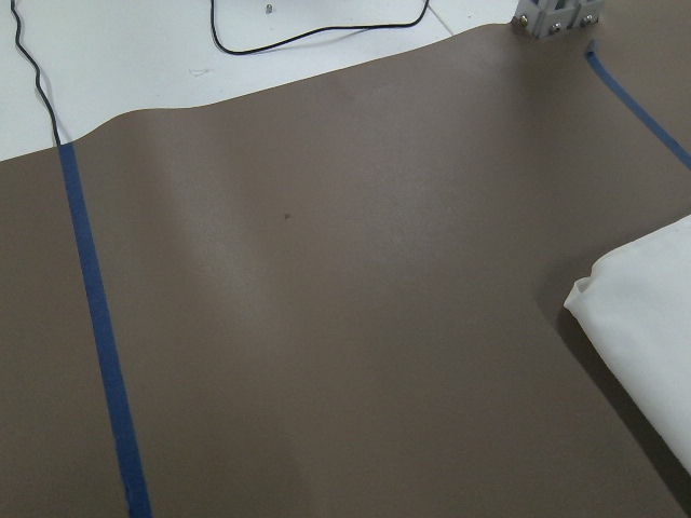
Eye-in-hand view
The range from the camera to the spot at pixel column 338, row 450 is 25 centimetres.
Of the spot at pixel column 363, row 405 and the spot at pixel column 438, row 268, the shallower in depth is the spot at pixel column 363, row 405.
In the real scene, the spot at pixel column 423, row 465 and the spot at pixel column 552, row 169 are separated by 22 centimetres, point to point.
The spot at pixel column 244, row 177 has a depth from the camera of 33 centimetres.
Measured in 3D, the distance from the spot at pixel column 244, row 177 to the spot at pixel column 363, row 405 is 17 centimetres.
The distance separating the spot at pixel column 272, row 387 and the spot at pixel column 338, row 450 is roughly 5 centimetres.
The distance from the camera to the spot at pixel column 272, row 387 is 26 centimetres.
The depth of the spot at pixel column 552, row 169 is 34 centimetres.
